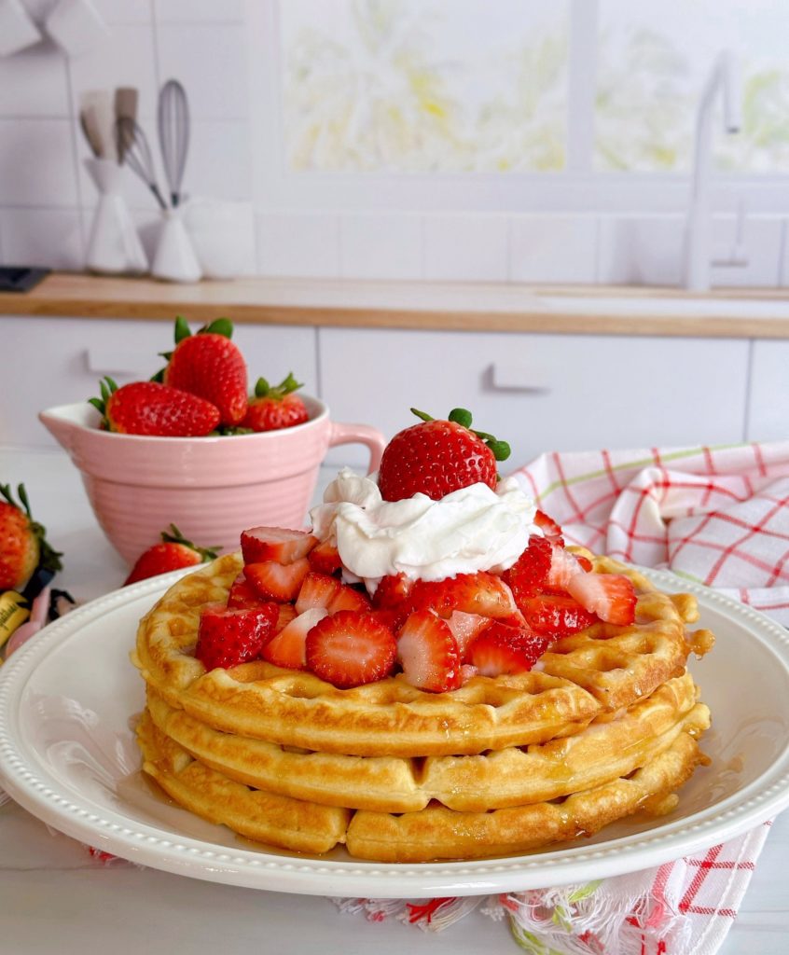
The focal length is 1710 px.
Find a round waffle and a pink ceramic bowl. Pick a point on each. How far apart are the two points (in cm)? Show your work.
Round waffle: at (405, 707), depth ≈ 50.7 cm
Pink ceramic bowl: at (200, 477), depth ≈ 69.7 cm
Difference across the image ≈ 10.7 cm
Depth difference = 69.7 − 50.7 = 19.0 cm
Distance = √(difference across the image² + depth difference²) = √(10.7² + 19.0²) = 21.8 cm
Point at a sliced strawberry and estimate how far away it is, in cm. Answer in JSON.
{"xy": [464, 595], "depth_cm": 54.0}
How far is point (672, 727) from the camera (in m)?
0.540
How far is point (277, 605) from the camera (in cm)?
55.5
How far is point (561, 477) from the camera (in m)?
0.854
